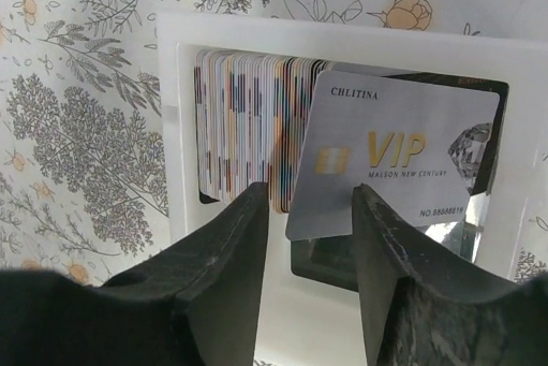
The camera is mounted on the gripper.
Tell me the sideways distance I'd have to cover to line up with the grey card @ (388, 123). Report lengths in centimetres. right 2.4 cm
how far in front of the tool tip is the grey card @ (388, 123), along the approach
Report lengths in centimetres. ~1.2 cm
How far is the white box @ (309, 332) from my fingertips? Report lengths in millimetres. ~111 mm
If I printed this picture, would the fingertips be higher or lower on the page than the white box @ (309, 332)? higher
